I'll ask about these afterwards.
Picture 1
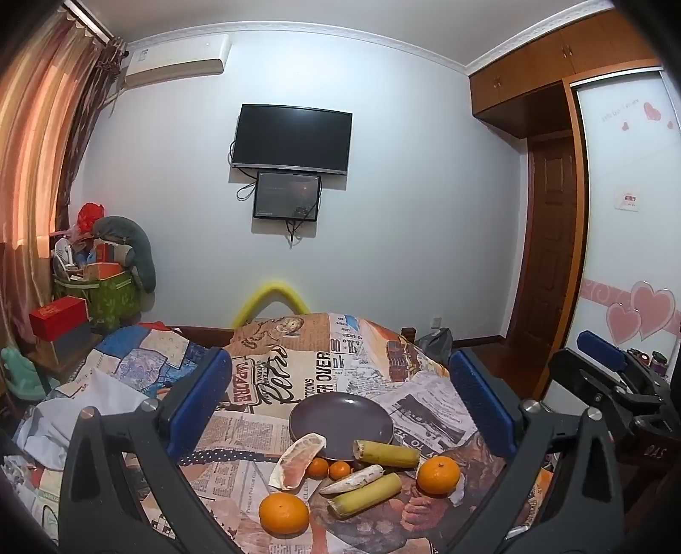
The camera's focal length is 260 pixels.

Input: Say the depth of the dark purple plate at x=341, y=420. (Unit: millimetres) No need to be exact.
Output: 464 millimetres
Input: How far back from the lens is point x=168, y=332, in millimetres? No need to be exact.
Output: 957 millimetres
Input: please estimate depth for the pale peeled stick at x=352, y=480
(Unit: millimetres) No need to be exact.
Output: 280 millimetres
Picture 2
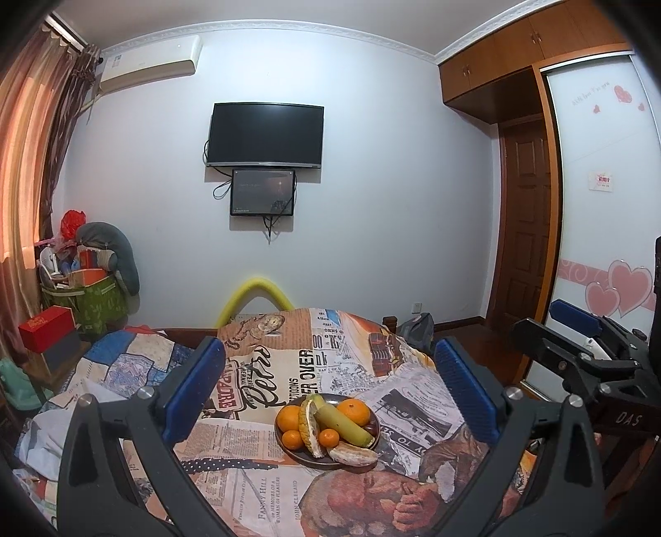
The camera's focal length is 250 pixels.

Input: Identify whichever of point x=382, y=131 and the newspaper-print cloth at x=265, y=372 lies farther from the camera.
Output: point x=382, y=131
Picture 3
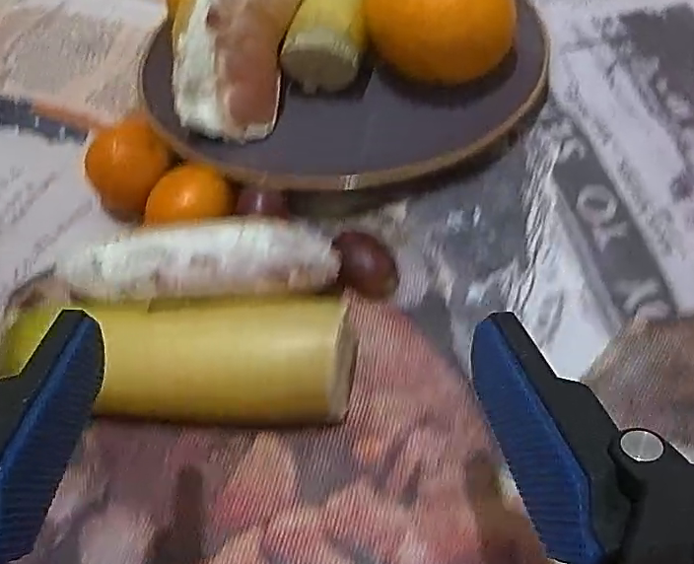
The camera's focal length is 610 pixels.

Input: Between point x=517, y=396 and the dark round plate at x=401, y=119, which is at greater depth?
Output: the dark round plate at x=401, y=119
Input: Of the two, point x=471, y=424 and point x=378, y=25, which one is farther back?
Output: point x=378, y=25
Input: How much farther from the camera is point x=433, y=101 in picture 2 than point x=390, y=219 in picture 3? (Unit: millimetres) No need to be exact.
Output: 1490 millimetres
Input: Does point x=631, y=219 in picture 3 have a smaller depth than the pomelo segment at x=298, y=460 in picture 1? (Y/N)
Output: Y
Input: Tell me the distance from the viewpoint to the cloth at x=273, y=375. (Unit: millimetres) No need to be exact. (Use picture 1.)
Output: 630 millimetres
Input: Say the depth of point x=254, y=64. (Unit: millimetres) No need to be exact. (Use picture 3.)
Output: 245 millimetres
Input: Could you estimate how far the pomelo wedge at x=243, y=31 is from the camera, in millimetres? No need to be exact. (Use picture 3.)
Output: 238 millimetres
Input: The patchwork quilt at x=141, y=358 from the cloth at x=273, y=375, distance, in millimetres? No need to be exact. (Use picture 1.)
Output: 604 millimetres
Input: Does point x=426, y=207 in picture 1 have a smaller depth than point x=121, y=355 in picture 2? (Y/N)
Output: N
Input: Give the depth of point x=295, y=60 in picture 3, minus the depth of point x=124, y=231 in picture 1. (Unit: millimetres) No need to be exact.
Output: -966 millimetres
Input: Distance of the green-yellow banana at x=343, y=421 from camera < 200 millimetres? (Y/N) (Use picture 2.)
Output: N
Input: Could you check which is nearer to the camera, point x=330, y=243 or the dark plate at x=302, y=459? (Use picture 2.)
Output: the dark plate at x=302, y=459
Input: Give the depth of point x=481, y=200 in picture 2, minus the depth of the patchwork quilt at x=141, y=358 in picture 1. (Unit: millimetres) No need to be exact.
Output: 1281 millimetres
